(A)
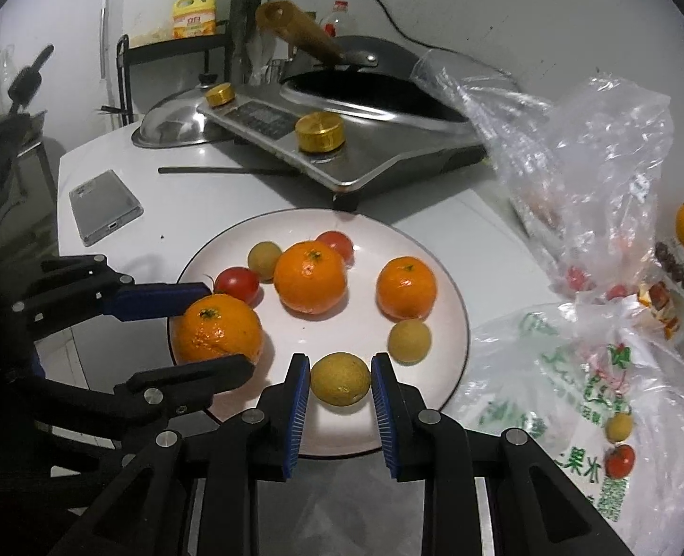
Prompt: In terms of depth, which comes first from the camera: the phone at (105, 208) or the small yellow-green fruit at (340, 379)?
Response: The small yellow-green fruit.

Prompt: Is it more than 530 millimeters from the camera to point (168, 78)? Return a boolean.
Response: True

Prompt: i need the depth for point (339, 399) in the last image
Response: Around 118 millimeters.

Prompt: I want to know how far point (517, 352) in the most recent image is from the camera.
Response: Around 180 millimeters.

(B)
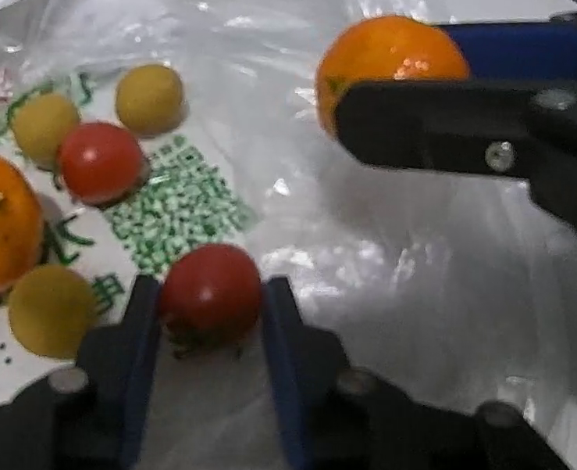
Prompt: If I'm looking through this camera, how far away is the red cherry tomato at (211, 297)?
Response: Around 110 millimeters.

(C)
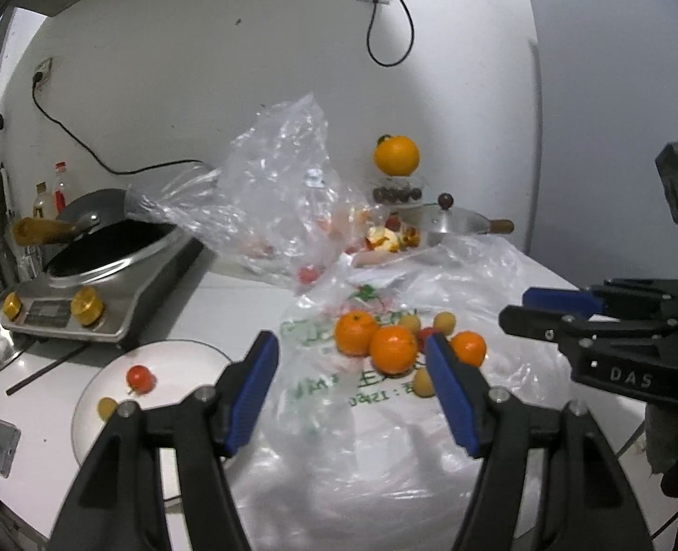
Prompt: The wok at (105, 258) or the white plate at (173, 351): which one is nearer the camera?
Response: The white plate.

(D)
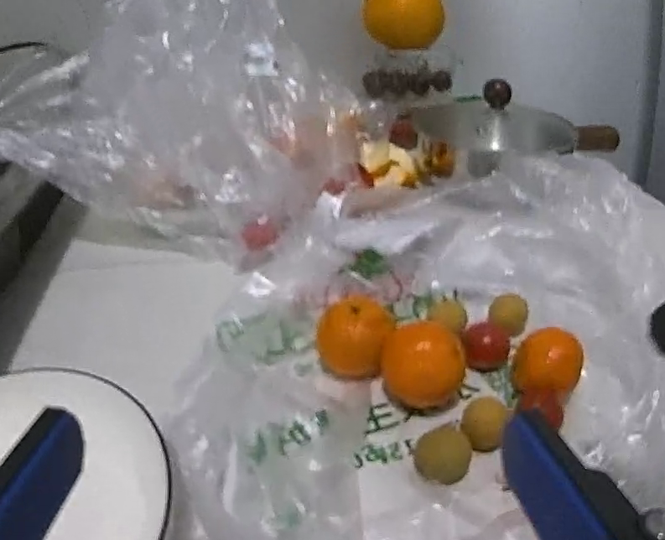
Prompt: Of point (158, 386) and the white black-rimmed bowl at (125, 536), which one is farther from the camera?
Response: Point (158, 386).

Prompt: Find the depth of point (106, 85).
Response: Around 322 millimeters.

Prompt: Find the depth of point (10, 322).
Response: Around 343 millimeters.

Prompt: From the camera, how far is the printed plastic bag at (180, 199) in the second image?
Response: Around 157 millimeters.

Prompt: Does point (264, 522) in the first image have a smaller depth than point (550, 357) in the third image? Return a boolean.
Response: True

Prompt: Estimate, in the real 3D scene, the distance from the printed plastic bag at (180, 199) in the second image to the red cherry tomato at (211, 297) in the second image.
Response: Around 56 millimeters.

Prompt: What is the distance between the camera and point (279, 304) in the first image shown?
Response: Around 186 millimeters.

